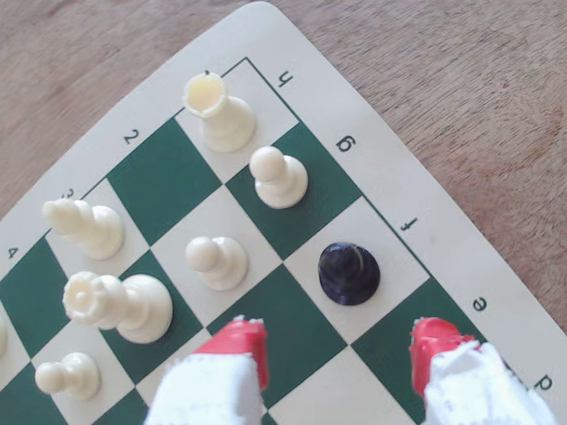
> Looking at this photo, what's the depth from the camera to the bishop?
Looks like 206 mm.
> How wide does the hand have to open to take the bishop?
Around 22 mm, I'd say.
